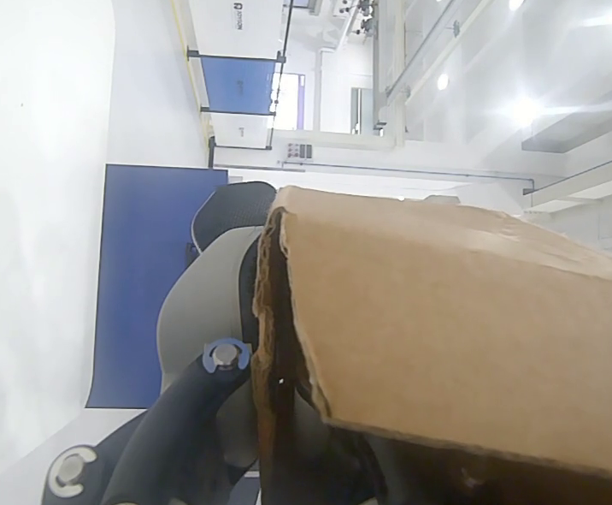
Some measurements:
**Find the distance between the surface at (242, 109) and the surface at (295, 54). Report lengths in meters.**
1.88 meters

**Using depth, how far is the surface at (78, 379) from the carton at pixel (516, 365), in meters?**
0.57 meters

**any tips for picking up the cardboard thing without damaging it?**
grip gently, avoid the torn edge

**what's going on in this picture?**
a brown cardboard box fills the right side of the view next to grey and black robot parts, in a bright white room with blue panels and ceiling lights, seen at a rotated angle.

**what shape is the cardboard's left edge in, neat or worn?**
worn and ragged

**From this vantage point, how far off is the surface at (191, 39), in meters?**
4.15 meters

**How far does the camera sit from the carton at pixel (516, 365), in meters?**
0.07 meters

